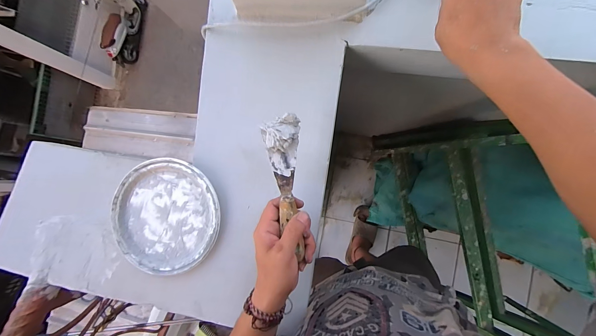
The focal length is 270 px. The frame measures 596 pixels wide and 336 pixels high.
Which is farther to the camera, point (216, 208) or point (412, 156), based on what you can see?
point (412, 156)

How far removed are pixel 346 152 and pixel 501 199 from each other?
2.078 feet

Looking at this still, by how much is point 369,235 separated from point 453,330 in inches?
38.29

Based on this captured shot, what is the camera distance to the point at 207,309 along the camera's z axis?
1.400 ft

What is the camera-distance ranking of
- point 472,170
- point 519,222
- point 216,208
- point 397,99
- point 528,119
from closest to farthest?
point 528,119
point 216,208
point 472,170
point 519,222
point 397,99

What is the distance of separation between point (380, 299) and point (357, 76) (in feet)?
3.378

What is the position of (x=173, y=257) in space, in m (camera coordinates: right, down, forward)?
(-0.196, 0.139, 0.426)

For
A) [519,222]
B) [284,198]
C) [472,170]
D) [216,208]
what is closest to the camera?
[284,198]

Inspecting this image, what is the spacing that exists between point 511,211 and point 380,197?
43.9 cm

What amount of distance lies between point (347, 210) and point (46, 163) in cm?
105.9

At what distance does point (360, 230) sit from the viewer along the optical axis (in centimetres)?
121.4

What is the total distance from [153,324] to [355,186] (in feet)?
3.708

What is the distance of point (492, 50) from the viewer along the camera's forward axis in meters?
0.264

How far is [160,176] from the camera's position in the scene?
429 millimetres

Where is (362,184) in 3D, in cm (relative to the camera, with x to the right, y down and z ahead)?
(30.3, 7.8, 127.5)

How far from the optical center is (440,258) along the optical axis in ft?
4.036

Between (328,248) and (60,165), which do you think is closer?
(60,165)

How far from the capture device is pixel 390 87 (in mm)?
1147

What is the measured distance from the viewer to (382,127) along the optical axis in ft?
4.059

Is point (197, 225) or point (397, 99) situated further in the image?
point (397, 99)

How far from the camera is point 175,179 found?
1.403 ft

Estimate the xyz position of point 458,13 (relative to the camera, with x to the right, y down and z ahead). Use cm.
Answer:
(16.2, -15.5, 27.3)

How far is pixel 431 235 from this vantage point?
1254mm
